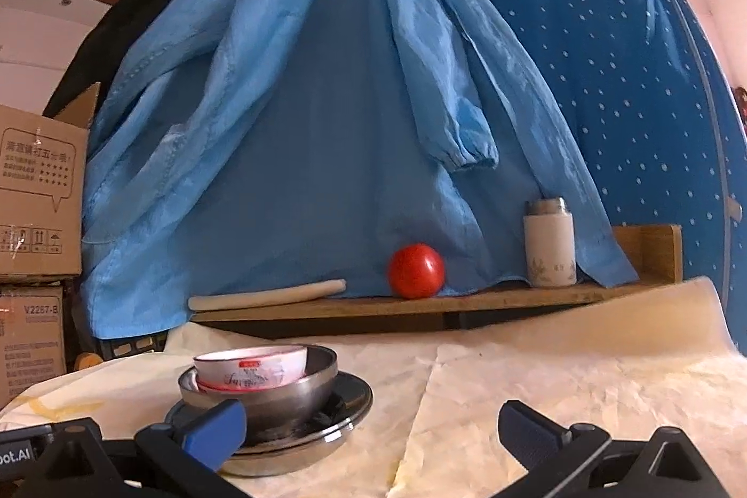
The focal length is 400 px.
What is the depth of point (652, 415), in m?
0.23
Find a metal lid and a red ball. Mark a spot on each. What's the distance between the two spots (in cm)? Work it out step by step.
Metal lid: pixel (555, 205), depth ≈ 44.3 cm
Red ball: pixel (415, 270), depth ≈ 47.5 cm
Gap across the image ≈ 19.2 cm
Depth gap = 47.5 - 44.3 = 3.2 cm
Distance = √(gap across the image² + depth gap²) = √(19.2² + 3.2²) = 19.5 cm
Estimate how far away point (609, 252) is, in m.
0.46
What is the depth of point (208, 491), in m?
0.06
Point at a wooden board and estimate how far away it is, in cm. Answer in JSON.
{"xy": [653, 249], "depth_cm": 44.1}
